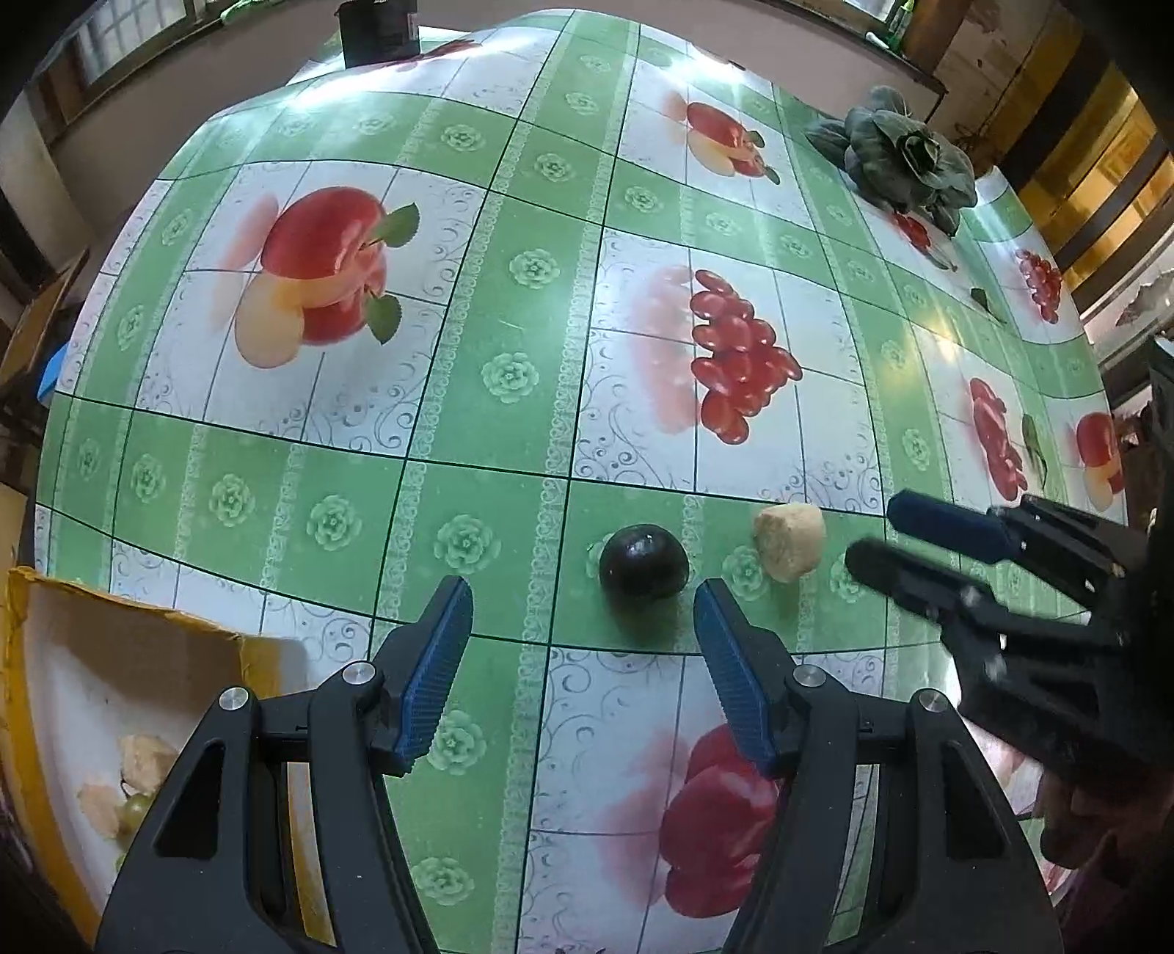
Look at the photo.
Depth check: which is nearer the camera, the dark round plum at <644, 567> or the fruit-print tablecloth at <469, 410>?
the dark round plum
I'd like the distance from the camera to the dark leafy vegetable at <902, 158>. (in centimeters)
23.6 centimeters
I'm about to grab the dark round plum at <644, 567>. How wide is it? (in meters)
0.029 meters
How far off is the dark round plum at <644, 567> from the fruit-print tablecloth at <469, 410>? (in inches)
3.4 inches
